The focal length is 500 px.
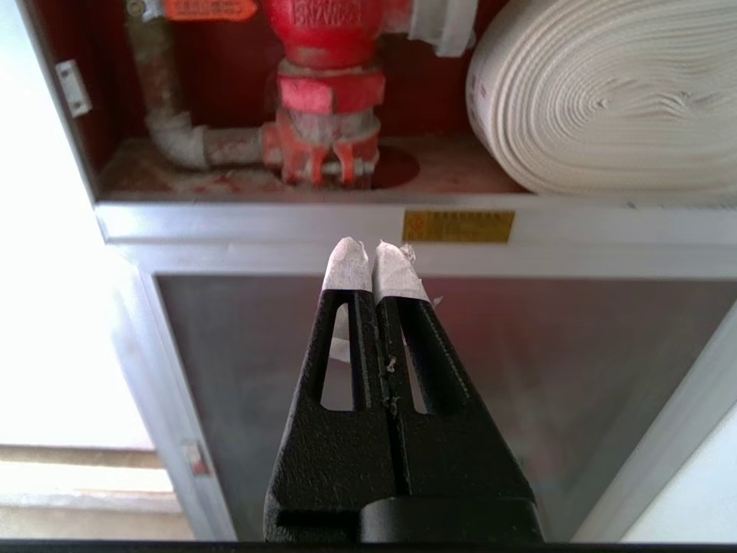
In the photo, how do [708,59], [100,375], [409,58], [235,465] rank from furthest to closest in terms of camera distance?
[100,375]
[235,465]
[409,58]
[708,59]

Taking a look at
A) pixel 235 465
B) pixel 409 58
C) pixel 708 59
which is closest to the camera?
pixel 708 59

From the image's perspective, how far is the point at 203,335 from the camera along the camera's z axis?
0.515 m

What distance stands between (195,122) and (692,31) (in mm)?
415

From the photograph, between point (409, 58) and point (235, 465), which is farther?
point (235, 465)

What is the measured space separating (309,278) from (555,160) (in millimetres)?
235

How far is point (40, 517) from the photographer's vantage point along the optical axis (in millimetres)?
1125

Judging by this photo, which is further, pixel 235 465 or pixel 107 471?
pixel 107 471

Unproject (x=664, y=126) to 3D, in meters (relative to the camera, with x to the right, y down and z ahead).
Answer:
(0.233, -0.119, 0.414)

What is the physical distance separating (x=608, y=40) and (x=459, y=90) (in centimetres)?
16.5

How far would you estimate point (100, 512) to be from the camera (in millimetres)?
1144

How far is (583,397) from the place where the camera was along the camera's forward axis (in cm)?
58.1

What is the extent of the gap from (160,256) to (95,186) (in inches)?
3.20

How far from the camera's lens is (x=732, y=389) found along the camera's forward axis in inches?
21.77

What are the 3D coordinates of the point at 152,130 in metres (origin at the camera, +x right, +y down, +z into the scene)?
(-0.200, -0.134, 0.443)

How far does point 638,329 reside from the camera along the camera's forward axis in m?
0.510

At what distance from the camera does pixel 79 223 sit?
1.389 ft

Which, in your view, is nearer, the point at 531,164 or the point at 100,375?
the point at 531,164

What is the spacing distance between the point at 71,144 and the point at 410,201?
10.89 inches

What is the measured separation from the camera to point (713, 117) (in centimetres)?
40.7

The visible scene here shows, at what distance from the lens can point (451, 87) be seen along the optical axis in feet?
1.695

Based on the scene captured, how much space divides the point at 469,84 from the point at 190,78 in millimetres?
259

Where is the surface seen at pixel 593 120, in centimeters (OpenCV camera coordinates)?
(17.8, -12.4, 41.1)
